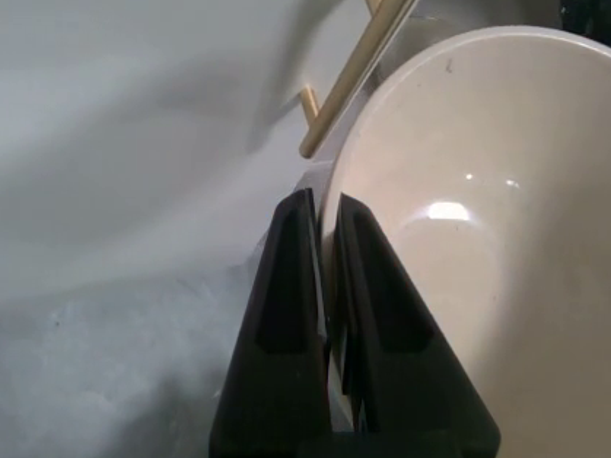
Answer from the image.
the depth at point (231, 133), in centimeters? 30.5
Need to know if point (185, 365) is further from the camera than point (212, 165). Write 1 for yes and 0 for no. 1
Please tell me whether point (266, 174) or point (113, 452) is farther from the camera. point (113, 452)
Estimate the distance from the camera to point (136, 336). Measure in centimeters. 73.9
